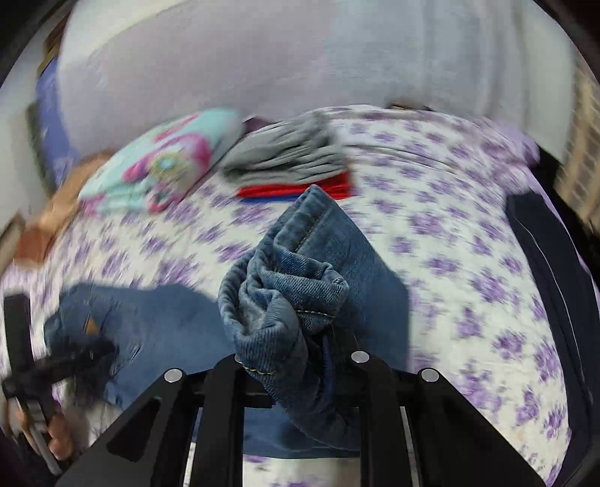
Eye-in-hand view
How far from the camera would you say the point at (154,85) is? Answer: 52.8 centimetres
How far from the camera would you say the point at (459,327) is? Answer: 22.9 centimetres
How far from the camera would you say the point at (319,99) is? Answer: 57.8 centimetres
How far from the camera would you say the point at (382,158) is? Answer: 51.3 centimetres
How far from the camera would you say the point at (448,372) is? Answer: 19.2 centimetres
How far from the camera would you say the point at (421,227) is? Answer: 36.0 centimetres
